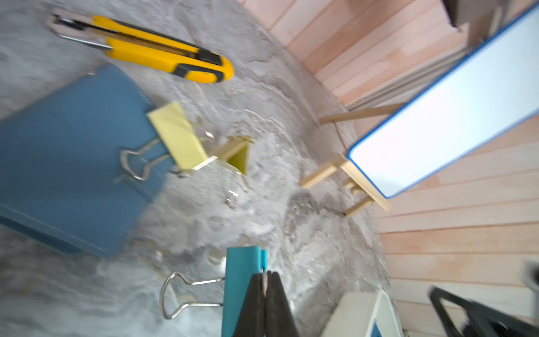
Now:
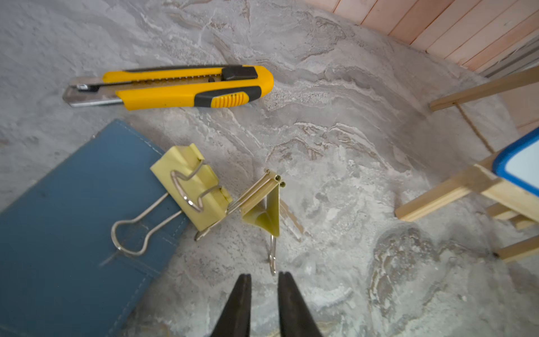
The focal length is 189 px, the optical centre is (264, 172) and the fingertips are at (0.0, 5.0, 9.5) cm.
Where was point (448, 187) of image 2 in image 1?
[326, 166]
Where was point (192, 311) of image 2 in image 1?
[174, 232]
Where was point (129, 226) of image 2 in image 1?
[133, 157]
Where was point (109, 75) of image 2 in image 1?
[98, 19]
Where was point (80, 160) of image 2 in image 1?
[81, 91]
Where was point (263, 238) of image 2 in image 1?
[223, 187]
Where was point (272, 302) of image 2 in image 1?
[229, 230]
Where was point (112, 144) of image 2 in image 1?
[109, 85]
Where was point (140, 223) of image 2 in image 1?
[140, 157]
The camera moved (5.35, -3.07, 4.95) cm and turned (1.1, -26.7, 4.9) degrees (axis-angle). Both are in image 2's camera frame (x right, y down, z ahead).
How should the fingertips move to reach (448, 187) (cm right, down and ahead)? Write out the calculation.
Match in image 1: (326, 166)
Lens distortion: small, but non-square pixels can throw off triangulation
Depth by eye ≈ 17.1 cm
Right of the camera = (x - centre x) · depth / focal length = (448 - 264) · 17.1 / 189 = 16.6 cm
Down from the camera = (y - centre y) · depth / focal length = (187 - 172) · 17.1 / 189 = 1.4 cm
Offset = (right, down, depth) - fingertips = (16.6, 1.4, 17.1) - (0.0, 5.0, 9.5) = (16.6, -3.6, 7.6) cm
Between the fingers? no
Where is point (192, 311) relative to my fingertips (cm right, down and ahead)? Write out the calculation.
Match in image 1: (174, 232)
Lens distortion: small
Without the rotation = (174, 232) rotated by (-1.1, 26.7, -4.9) degrees = (273, 234)
Parallax in x = 273 - 192 = 81 px
Pixels from centre = 273 - 264 = 9 px
Depth = (focal length · move right - pixels from centre · move ahead) / parallax = (189 · 5.35 - 9 · 4.95) / 81 = (1011.15 - 44.55) / 81 = 966.6 / 81 = 11.9 cm
Right of the camera ≈ -4.6 cm
Down from the camera ≈ 8.2 cm
Offset = (right, down, depth) - fingertips = (-4.6, 8.2, 11.9) - (0.0, 5.0, 9.5) = (-4.6, 3.2, 2.4) cm
Between the fingers? no
